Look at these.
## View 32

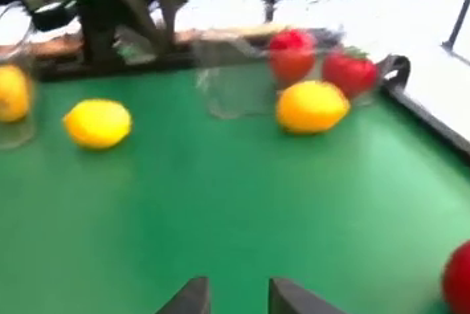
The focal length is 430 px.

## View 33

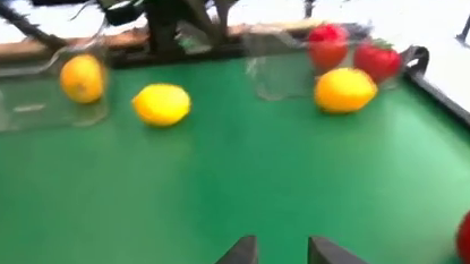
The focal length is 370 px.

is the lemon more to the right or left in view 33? Right.
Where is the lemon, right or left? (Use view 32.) Right.
